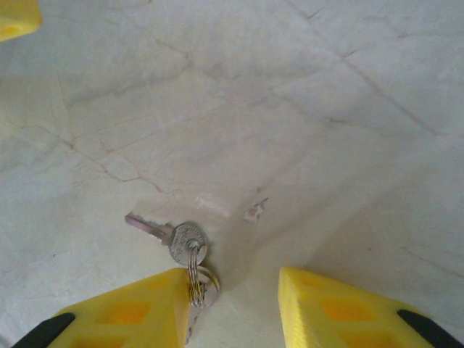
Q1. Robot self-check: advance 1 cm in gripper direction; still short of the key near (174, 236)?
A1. yes

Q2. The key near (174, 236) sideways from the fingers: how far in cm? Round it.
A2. Taken left-right from the claw, the key near (174, 236) is located 2 cm to the left.

